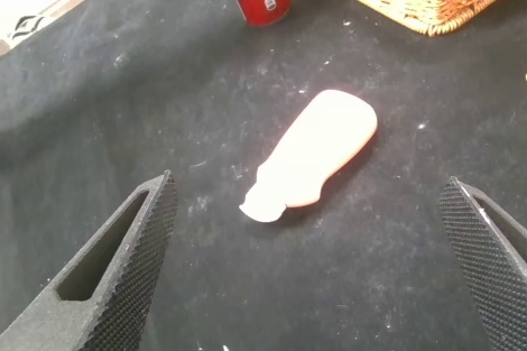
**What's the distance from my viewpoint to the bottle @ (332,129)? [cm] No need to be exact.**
27 centimeters

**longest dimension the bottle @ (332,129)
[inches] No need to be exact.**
5 inches

